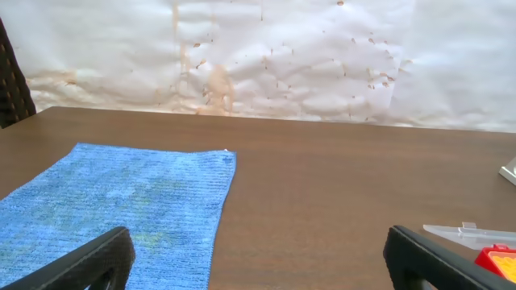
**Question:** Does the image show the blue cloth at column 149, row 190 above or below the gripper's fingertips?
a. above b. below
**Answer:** a

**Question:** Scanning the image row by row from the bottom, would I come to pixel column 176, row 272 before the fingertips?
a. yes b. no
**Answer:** a

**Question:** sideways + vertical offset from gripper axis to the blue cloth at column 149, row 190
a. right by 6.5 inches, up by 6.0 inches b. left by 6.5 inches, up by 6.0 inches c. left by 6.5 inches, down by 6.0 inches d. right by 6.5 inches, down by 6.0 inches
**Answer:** c

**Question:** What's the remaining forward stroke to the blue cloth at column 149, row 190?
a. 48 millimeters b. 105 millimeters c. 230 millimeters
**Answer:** c

